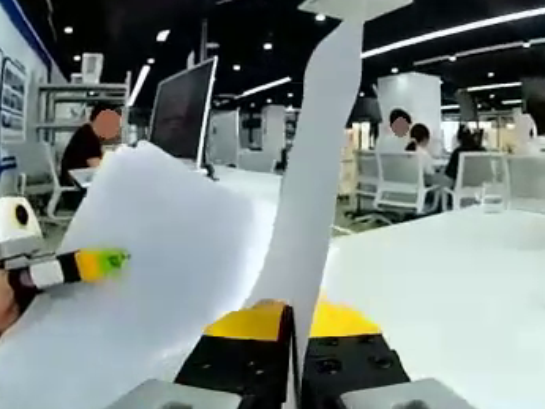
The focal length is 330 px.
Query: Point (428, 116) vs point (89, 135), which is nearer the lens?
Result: point (89, 135)
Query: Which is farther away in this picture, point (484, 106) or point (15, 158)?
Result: point (484, 106)
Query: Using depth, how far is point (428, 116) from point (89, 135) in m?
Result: 5.64 metres
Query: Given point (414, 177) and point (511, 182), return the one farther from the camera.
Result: point (414, 177)
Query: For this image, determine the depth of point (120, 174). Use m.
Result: 0.30 metres
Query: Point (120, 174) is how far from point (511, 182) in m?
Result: 2.35 metres
